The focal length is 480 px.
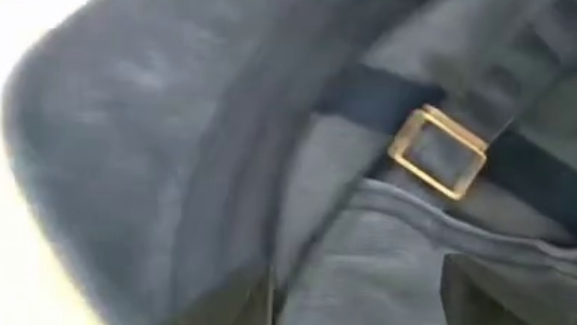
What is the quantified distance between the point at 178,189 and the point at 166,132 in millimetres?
20

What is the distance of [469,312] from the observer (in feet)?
0.285

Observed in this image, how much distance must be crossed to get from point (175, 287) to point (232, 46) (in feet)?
0.277

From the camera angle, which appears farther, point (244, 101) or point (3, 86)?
point (3, 86)

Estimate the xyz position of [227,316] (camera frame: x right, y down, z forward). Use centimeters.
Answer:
(-0.9, 2.4, 7.4)

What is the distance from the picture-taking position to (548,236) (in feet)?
0.420

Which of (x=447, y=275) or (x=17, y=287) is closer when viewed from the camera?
(x=447, y=275)

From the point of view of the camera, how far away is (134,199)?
175 millimetres

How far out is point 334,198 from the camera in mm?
149

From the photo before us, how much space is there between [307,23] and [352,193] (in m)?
0.057

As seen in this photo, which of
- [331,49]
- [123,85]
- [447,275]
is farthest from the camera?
[123,85]

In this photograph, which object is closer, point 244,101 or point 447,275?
point 447,275

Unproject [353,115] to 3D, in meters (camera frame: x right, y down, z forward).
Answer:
(0.021, -0.015, 0.152)

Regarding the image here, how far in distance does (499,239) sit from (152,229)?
115mm

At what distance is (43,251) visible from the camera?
0.202 meters

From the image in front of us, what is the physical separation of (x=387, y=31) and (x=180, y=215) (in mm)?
92

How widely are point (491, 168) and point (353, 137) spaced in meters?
0.042

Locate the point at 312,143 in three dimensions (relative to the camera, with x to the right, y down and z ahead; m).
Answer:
(0.008, -0.006, 0.156)

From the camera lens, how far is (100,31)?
0.605 feet

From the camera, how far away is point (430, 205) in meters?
0.139

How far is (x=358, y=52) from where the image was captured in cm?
15.4

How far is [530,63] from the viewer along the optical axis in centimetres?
13.4

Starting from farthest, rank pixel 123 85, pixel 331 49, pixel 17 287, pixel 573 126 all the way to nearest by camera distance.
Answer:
pixel 17 287 > pixel 123 85 > pixel 331 49 > pixel 573 126
